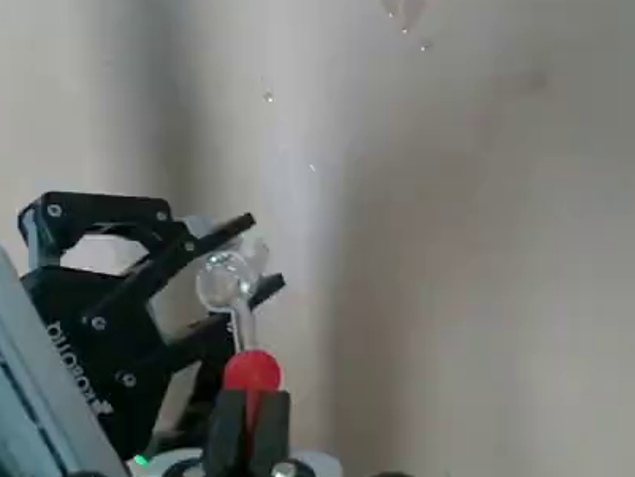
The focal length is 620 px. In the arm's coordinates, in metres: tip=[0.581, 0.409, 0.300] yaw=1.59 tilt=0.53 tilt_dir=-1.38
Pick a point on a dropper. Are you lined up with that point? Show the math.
Dropper: pixel (252, 371)
Spot straight below the gripper: (501, 209)
Gap right in the picture ≈ -0.006 m
Gap up in the picture ≈ 0.009 m (measured parallel to the ground, though from here the point appears below the landing spot)
Picture right, in the arm's axes = (cos(yaw), sin(yaw)) = (cos(1.59), sin(1.59)) = (-0.019, 1.000)
Picture up, in the arm's axes = (-sin(yaw), cos(yaw)) = (-1.000, -0.019)
Move = gap right × picture right + gap up × picture up = -0.006 × (-0.019, 1.000) + 0.009 × (-1.000, -0.019) = (-0.009, -0.006) m
Goal = tip + move = (0.581, 0.409) + (-0.009, -0.006) = (0.572, 0.403) m
Length of the move = √((-0.009)² + (-0.006)²) = 0.011 m
Lined up (within 0.02 m)? 0.011 < 0.02, so yes
